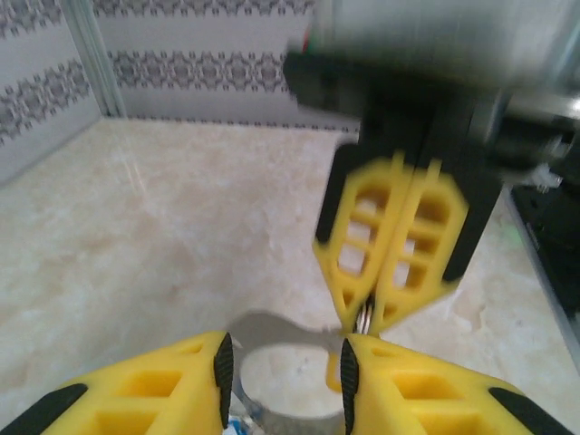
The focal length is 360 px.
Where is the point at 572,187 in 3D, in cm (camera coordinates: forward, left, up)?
(35.1, -28.7, 3.3)

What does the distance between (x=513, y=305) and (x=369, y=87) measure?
0.31 metres

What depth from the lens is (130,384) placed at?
0.07 metres

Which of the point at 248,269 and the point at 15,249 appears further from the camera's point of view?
the point at 15,249

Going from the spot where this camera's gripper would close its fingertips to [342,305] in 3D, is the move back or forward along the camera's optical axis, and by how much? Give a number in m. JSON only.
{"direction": "forward", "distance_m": 0.034}

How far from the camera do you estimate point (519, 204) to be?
437 millimetres

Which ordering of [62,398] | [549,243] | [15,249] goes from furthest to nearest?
[15,249], [549,243], [62,398]

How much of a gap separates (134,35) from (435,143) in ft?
2.42

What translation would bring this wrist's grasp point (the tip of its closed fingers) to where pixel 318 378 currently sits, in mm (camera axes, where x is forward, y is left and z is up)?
(192, -27, -93)

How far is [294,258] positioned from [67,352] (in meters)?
0.23

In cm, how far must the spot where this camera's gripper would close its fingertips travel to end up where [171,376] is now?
3.2

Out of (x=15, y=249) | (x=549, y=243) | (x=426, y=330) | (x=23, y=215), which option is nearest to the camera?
(x=426, y=330)

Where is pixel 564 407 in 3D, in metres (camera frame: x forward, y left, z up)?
(0.261, -0.207, -0.138)

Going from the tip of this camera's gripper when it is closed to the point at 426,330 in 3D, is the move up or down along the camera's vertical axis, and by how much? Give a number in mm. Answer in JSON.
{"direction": "down", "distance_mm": 63}

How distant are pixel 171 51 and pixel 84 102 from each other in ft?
0.69

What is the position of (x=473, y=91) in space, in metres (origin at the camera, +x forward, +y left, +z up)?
(0.105, -0.056, 0.038)

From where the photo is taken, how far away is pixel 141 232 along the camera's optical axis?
1.426ft

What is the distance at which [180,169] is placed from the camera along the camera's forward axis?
54.8 centimetres

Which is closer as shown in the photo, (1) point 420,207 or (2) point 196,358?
(2) point 196,358

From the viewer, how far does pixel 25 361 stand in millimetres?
307

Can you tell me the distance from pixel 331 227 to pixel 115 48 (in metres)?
0.76

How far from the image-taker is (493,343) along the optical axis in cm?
30.2

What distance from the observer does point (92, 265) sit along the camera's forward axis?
0.40m

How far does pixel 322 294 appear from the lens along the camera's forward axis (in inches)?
13.81

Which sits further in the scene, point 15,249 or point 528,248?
point 15,249

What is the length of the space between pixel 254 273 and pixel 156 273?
10.6 centimetres

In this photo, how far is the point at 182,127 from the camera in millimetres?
663
